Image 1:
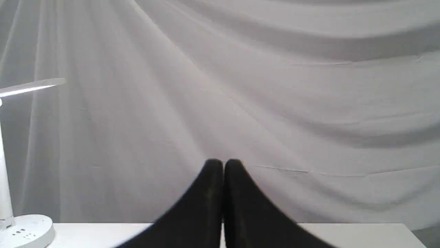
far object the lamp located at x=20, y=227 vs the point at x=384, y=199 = The point at x=384, y=199.
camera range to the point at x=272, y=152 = 33 inches.
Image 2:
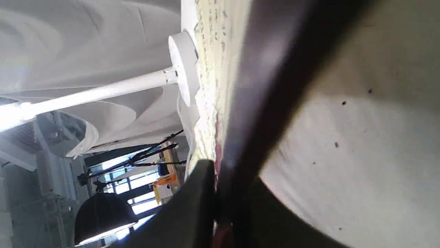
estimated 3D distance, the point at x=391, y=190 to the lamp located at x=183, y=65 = 17 inches.
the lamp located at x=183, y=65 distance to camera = 22 inches.
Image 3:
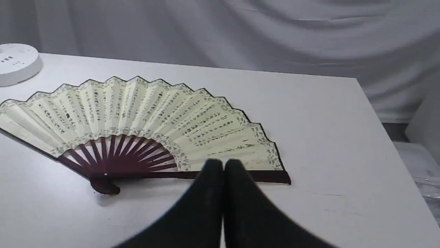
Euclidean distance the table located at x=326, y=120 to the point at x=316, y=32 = 25 inches.
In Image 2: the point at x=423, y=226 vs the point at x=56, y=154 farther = The point at x=56, y=154.
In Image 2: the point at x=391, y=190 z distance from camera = 7 inches.
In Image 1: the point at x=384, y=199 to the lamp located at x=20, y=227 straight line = 35 inches.
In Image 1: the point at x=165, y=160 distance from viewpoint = 35 inches.
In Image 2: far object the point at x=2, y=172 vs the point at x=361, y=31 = The point at x=2, y=172.
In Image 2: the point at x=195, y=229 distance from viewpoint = 3 inches.
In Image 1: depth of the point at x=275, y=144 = 33 inches.
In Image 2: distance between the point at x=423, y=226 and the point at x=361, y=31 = 4 inches.
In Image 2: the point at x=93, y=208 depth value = 169 inches.
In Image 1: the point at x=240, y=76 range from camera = 33 inches.
